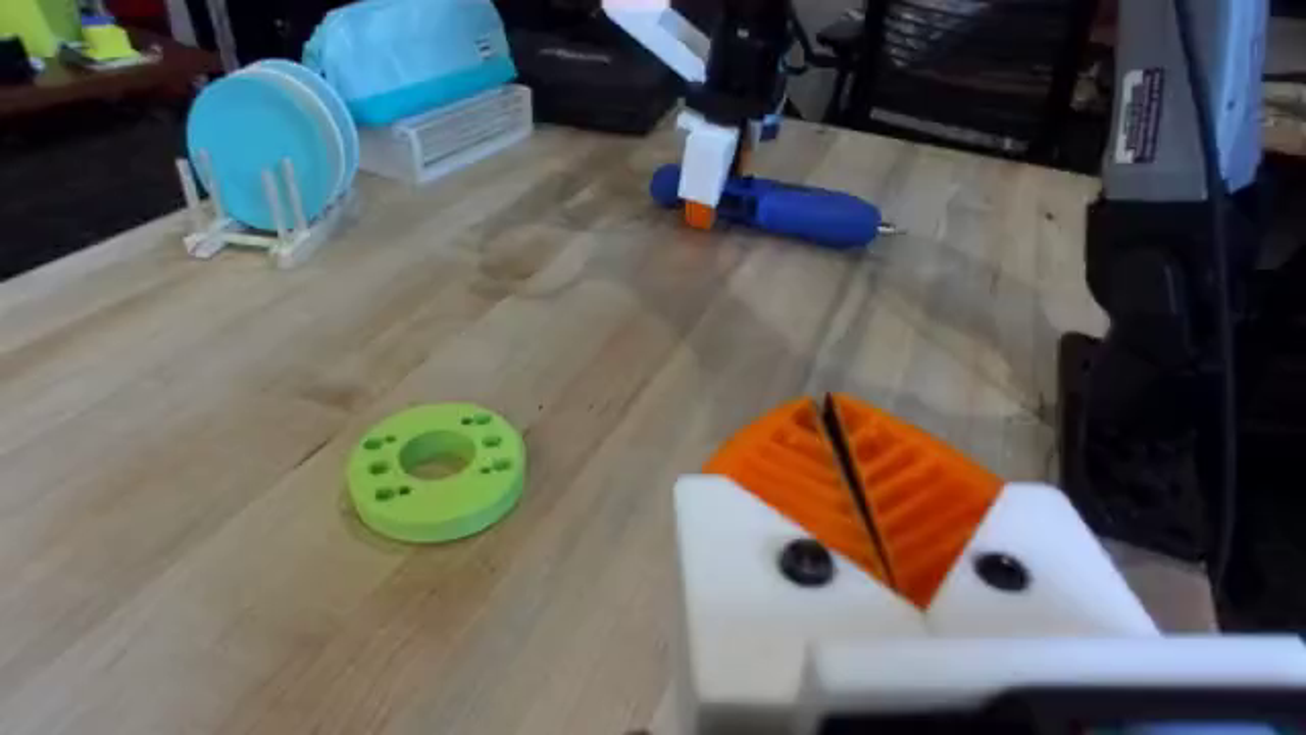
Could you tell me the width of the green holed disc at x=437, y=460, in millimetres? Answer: About 88 mm.
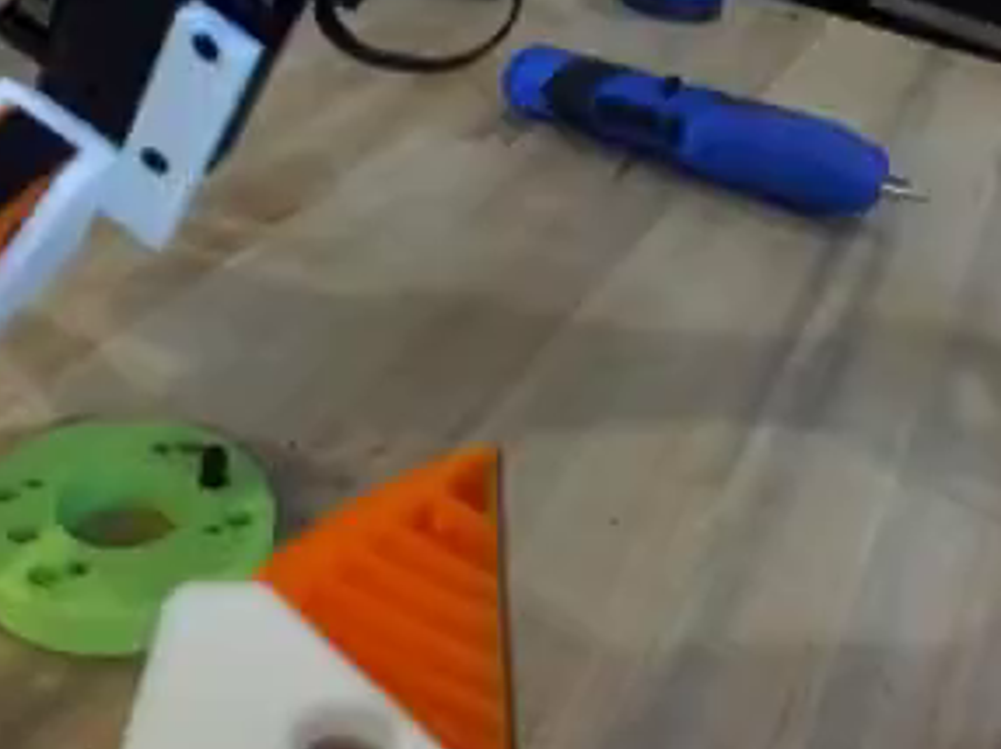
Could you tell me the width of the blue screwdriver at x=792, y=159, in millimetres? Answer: About 45 mm.
